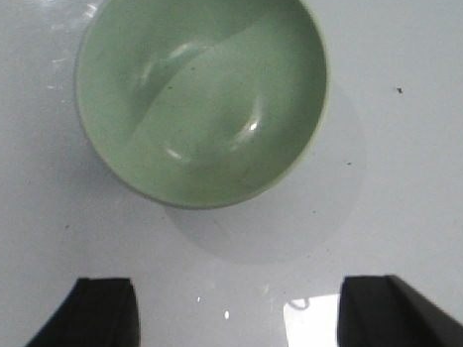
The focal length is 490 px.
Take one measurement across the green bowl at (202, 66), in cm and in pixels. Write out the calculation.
True size ≈ 13.5 cm
Edges: (76, 82), (326, 82)
Apparent size = 326 - 76 = 250 px
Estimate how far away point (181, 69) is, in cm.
32.1
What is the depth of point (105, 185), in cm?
31.7
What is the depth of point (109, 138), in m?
0.278
